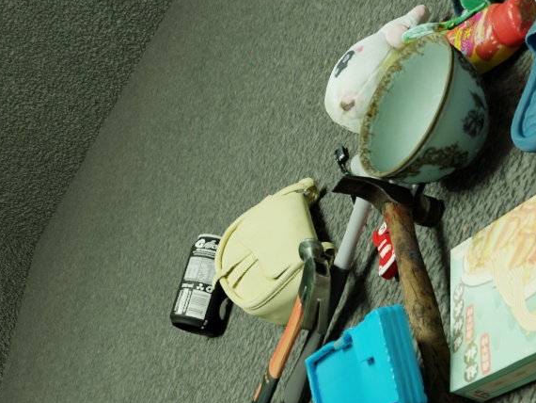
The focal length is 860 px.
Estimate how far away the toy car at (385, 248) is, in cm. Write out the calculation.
Edge pixels: (381, 223), (393, 278)
Actual size: about 6.3 cm
Size in pixels = sqrt((393 - 381)^2 + (278 - 223)^2) = 56 px
Distance = focal length * actual size / size in pixels = 860 * 6.3 / 56 = 96.8 cm
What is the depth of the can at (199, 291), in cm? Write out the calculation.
Edge pixels: (220, 236), (189, 332)
Actual size: about 15.7 cm
Size in pixels = sqrt((220 - 189)^2 + (332 - 236)^2) = 101 px
Distance = focal length * actual size / size in pixels = 860 * 15.7 / 101 = 133.7 cm
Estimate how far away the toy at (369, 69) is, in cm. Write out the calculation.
Edge pixels: (421, 4), (345, 129)
Actual size: about 18.2 cm
Size in pixels = sqrt((421 - 345)^2 + (129 - 4)^2) = 146 px
Distance = focal length * actual size / size in pixels = 860 * 18.2 / 146 = 107.2 cm
